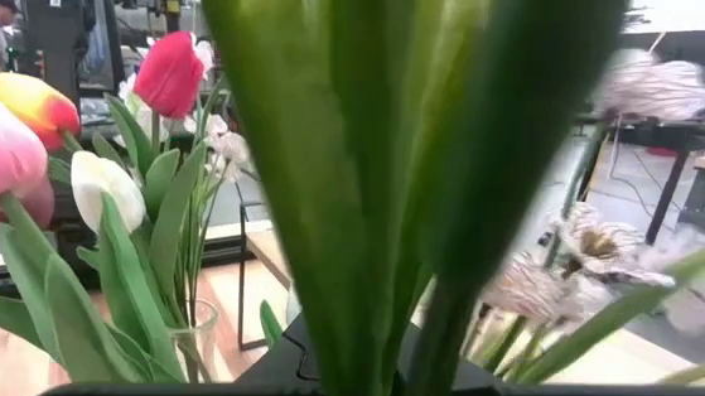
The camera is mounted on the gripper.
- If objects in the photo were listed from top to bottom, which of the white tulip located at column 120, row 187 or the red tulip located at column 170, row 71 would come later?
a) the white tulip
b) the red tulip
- a
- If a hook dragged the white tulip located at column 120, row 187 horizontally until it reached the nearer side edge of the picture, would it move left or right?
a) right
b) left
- b
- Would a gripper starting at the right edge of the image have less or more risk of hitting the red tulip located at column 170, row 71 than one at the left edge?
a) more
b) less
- b
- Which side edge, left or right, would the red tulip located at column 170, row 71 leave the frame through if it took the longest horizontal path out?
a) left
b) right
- b
